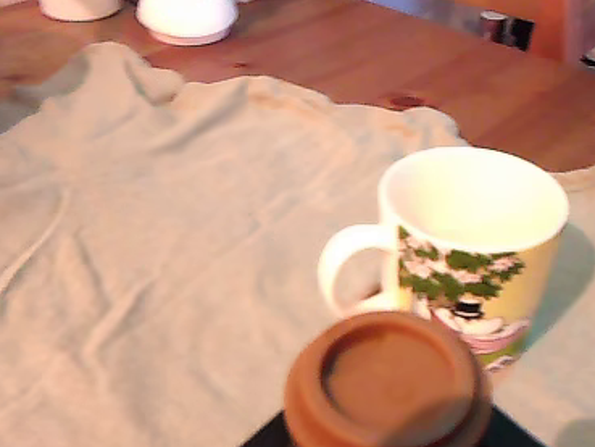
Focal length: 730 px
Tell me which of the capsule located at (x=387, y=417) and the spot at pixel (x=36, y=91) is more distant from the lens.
spot at pixel (x=36, y=91)
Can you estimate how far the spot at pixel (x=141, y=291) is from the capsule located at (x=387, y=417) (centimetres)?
29.5
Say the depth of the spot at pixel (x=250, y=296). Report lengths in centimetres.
37.3
